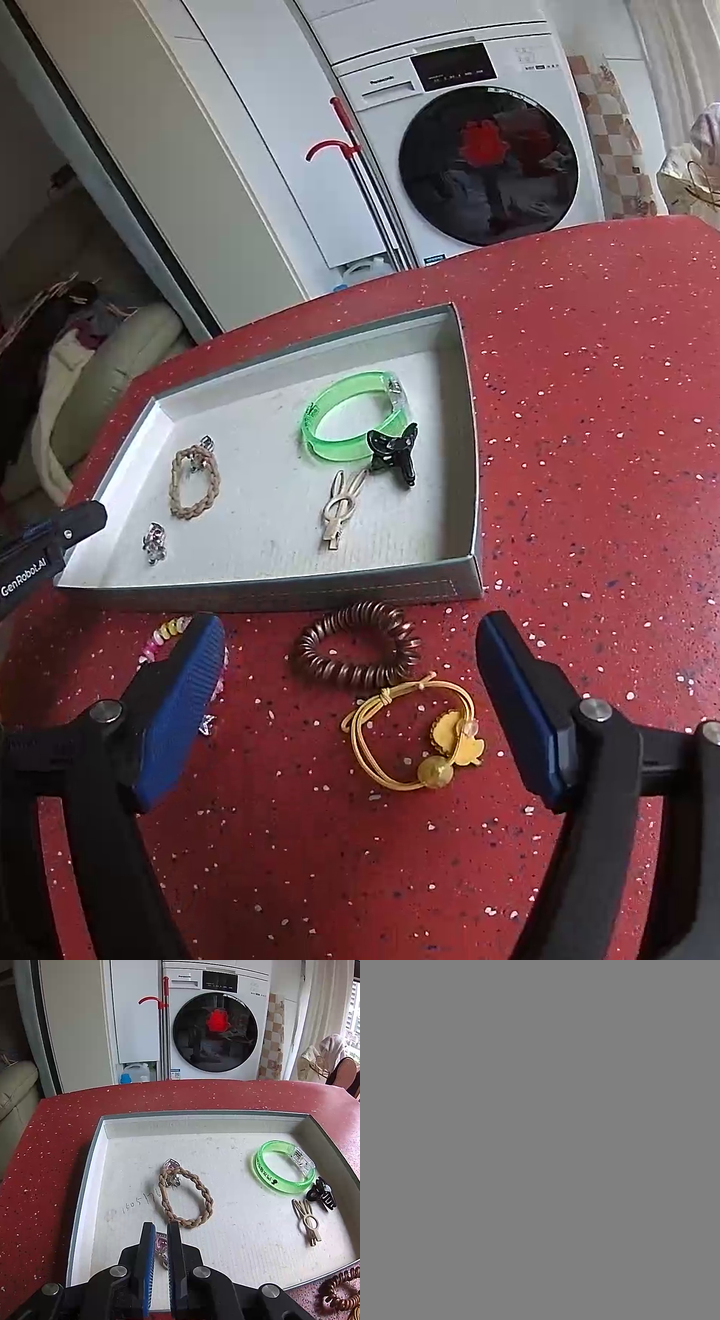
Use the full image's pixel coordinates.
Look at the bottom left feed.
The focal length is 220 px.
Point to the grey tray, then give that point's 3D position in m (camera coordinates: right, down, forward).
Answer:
[86,1191], at (-0.082, 0.044, 0.176)

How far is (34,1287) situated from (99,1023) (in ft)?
3.036

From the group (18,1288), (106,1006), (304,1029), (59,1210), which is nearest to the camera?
(18,1288)

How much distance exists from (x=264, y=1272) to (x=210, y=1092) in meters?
0.306

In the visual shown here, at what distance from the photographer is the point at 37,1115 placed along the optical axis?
330mm

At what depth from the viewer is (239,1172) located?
23.7 cm

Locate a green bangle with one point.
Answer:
(262, 1170)

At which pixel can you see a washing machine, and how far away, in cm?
(213, 1031), 113.9 cm

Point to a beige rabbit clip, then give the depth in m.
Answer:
(306, 1222), 0.187 m

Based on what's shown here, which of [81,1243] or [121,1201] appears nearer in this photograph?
[81,1243]

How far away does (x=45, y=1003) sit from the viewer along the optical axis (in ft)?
2.174

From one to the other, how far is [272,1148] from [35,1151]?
31.8 centimetres

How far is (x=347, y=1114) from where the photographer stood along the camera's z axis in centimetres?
38.6

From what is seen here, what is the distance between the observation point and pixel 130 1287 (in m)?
0.067

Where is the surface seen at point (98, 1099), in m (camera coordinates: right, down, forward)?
(-0.141, -0.073, 0.364)

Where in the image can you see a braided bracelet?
(205, 1195)

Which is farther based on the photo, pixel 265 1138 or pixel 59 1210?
pixel 265 1138

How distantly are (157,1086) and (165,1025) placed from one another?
700 millimetres

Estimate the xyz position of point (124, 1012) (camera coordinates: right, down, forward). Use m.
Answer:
(-0.280, -0.703, 1.034)

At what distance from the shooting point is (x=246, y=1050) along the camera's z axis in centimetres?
123.0

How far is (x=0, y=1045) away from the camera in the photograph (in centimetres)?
80.8

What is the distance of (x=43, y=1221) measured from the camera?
0.181 m
